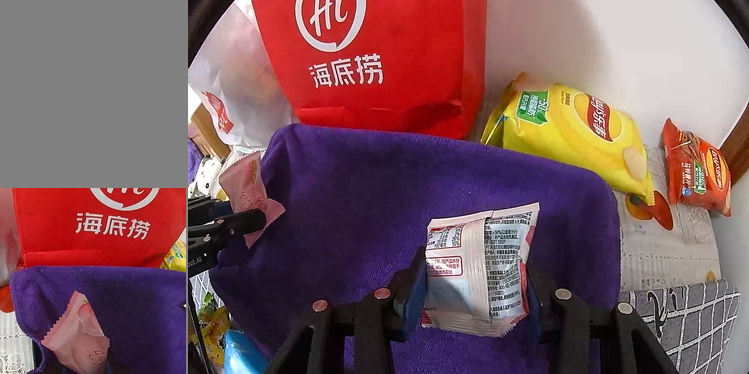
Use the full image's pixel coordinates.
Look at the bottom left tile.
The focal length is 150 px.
In the depth comparison of the pink peach packet seen at column 79, row 337 and the surface at column 23, row 301, the closer one is the pink peach packet seen at column 79, row 337.
As the crow flies, the pink peach packet seen at column 79, row 337 to the surface at column 46, row 197 is 14 centimeters.
The surface at column 63, row 273 is at a depth of 18 centimeters.
Taking depth into account, the surface at column 63, row 273 and the surface at column 172, row 326 are 17 centimeters apart.
The distance of the surface at column 23, row 301 from the surface at column 132, row 353 is about 14 centimeters.
For the surface at column 85, row 294 versus the surface at column 109, row 373, the deeper object is the surface at column 85, row 294.
The depth of the surface at column 172, row 326 is 19 centimeters.
